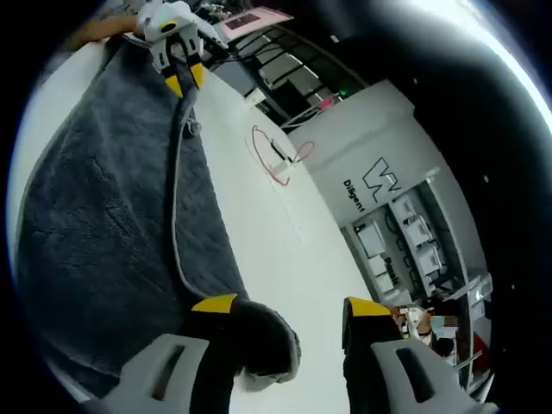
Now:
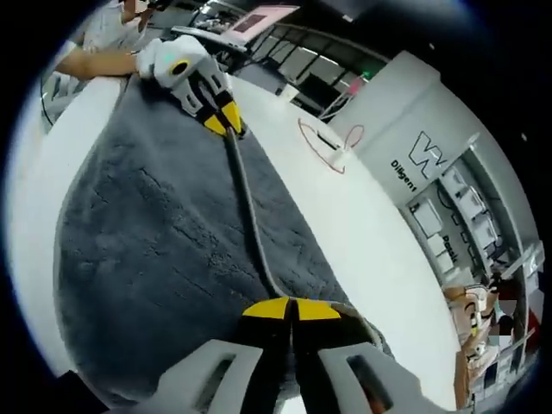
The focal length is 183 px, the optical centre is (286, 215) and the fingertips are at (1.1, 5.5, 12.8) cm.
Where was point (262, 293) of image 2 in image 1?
[168, 284]
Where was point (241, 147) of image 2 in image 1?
[183, 148]
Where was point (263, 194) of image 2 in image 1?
[190, 196]
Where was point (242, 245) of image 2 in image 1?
[160, 240]
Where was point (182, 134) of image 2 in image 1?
[137, 128]
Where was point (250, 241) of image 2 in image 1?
[167, 238]
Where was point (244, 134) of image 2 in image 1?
[191, 131]
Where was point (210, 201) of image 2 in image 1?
[141, 195]
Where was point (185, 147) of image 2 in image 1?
[135, 140]
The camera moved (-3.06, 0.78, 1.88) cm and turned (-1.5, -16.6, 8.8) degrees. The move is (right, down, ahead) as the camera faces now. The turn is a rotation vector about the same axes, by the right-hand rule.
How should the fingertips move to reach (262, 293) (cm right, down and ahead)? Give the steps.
Match in image 1: (168, 284)
Lens distortion: too large to triangulate
Depth by eye ≈ 13.4 cm
Right of the camera ≈ -1.9 cm
Down from the camera ≈ 6.2 cm
From the fingertips = (right, down, depth) - fingertips = (-1.9, 6.2, 13.4) - (1.1, 5.5, 12.8) = (-3.0, 0.7, 0.6) cm
If I closed now, would that point be between the fingertips? maybe
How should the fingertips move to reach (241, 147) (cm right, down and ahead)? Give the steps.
Match in image 1: (183, 148)
Lens distortion: too large to triangulate
Depth by eye ≈ 24.5 cm
Right of the camera ≈ -6.5 cm
Down from the camera ≈ -9.8 cm
From the fingertips = (right, down, depth) - fingertips = (-6.5, -9.8, 24.5) - (1.1, 5.5, 12.8) = (-7.6, -15.3, 11.7) cm
If I closed now, would that point be between the fingertips? no
